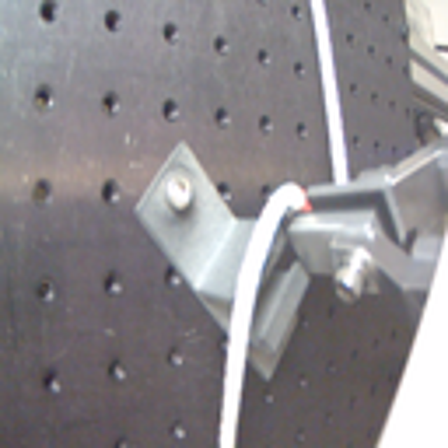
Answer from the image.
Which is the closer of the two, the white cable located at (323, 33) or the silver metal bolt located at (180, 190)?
the silver metal bolt
